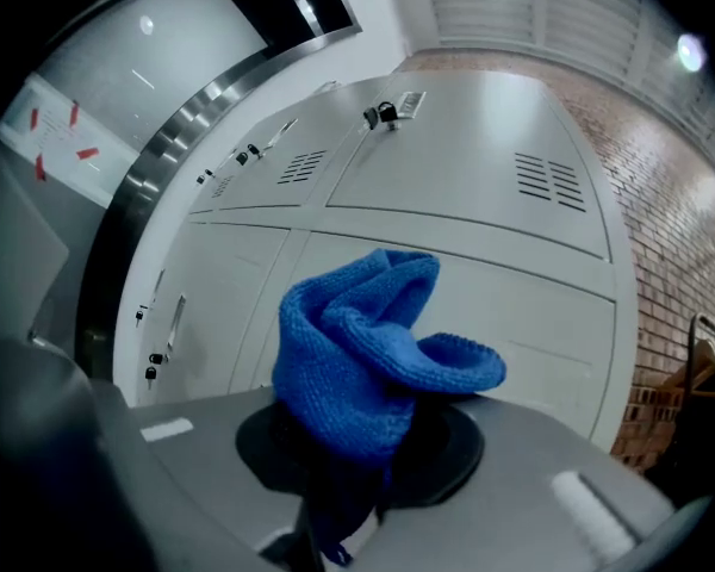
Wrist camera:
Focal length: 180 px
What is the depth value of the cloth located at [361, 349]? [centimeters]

6.2 cm

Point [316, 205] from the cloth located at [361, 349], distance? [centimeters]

16.7 cm

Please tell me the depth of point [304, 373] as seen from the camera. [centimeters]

6.1 cm

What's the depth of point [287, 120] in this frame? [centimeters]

35.6 cm

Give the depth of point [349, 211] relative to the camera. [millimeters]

160 mm

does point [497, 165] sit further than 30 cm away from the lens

no

